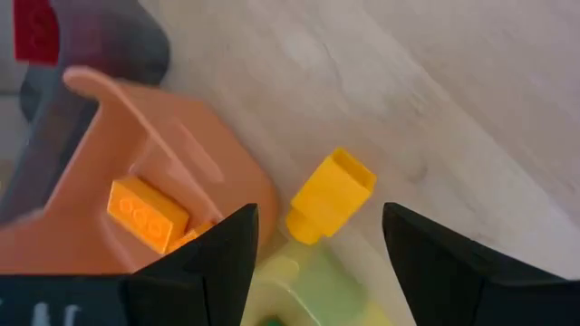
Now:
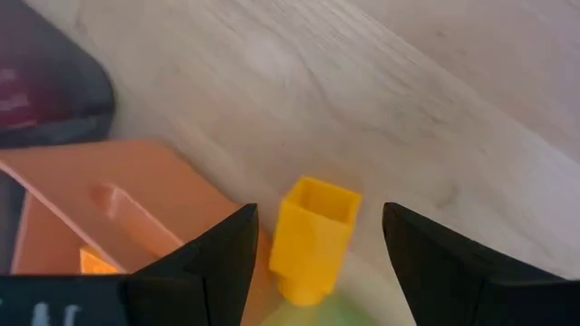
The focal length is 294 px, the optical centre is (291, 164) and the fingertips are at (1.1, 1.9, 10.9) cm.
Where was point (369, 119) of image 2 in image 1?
[370, 105]
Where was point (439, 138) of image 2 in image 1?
[418, 126]
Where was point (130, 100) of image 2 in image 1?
[181, 64]
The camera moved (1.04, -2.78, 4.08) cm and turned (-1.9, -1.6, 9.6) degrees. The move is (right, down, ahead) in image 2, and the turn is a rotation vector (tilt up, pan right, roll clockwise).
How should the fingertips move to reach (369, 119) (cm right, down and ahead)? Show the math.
Same point in image 1: (370, 105)
Lens distortion: small
With the camera's turn undone = (370, 105) rotated by (1.9, 1.6, -9.6) degrees = (368, 81)
Disparity in y = 81 - 119 = -38 px
Pixels from centre = 81 - 164 = -83 px
Depth = (focal length × move down - pixels from centre × move ahead) / disparity = (294 × (-2.78) - (-83) × 4.08) / (-38) = (-817.32 - (-338.64)) / (-38) = -478.68 / (-38) = 12.6 cm
Right of the camera = (x - centre x) × depth / focal length = (369 - 291) × 12.6 / 294 = 3.3 cm
Down from the camera = (y - centre y) × depth / focal length = (119 - 164) × 12.6 / 294 = -1.9 cm
From the fingertips = (right, down, depth) - fingertips = (3.3, -1.9, 12.6) - (1.1, 1.9, 10.9) = (2.2, -3.8, 1.7) cm
Between the fingers? no
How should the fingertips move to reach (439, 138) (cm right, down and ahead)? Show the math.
Same point in image 1: (418, 126)
Lens distortion: small
With the camera's turn undone = (418, 126) rotated by (1.9, 1.6, -9.6) degrees = (419, 94)
Disparity in y = 94 - 138 = -44 px
Pixels from centre = 94 - 164 = -70 px
Depth = (focal length × move down - pixels from centre × move ahead) / disparity = (294 × (-2.78) - (-70) × 4.08) / (-44) = (-817.32 - (-285.6)) / (-44) = -531.72 / (-44) = 12.1 cm
Right of the camera = (x - centre x) × depth / focal length = (439 - 291) × 12.1 / 294 = 6.1 cm
Down from the camera = (y - centre y) × depth / focal length = (138 - 164) × 12.1 / 294 = -1.1 cm
From the fingertips = (right, down, depth) - fingertips = (6.1, -1.1, 12.1) - (1.1, 1.9, 10.9) = (5.0, -3.0, 1.2) cm
Between the fingers? no
